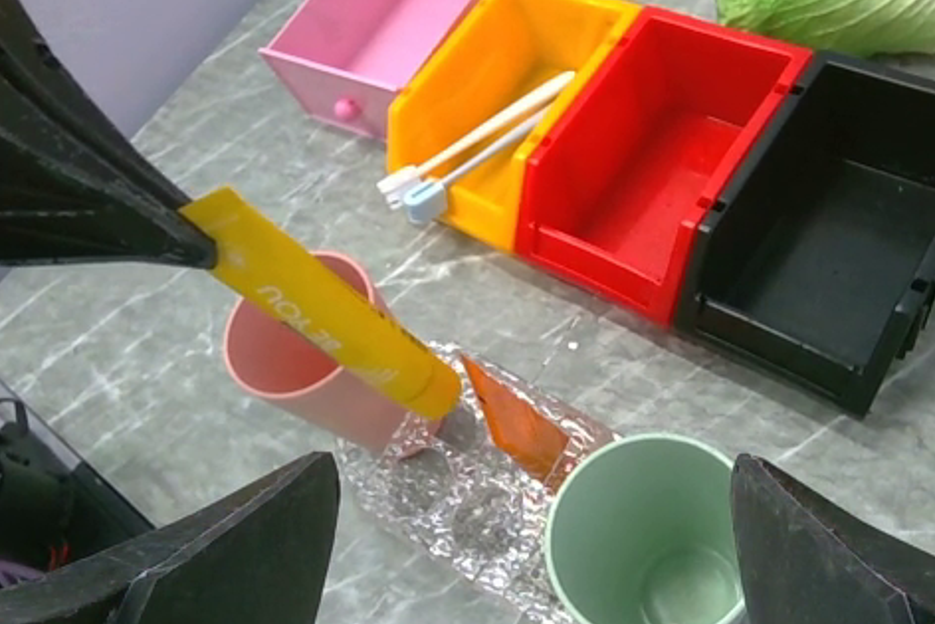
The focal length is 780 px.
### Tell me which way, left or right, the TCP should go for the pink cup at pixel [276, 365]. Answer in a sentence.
Relative to my fingers, the pink cup at pixel [276, 365] is on my left.

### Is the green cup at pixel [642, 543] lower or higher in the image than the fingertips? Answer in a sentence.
The green cup at pixel [642, 543] is lower in the image.

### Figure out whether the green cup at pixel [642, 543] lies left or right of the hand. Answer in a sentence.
With respect to the fingers, the green cup at pixel [642, 543] is located on the right.

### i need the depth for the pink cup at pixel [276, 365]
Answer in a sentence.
The camera is separated from the pink cup at pixel [276, 365] by 43.7 centimetres.

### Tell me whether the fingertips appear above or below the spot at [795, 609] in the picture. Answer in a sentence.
In the picture, the fingertips are above the spot at [795, 609].

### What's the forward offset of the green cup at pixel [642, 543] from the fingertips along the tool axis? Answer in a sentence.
The approach-axis offset between the TCP and the green cup at pixel [642, 543] is 10.9 centimetres.

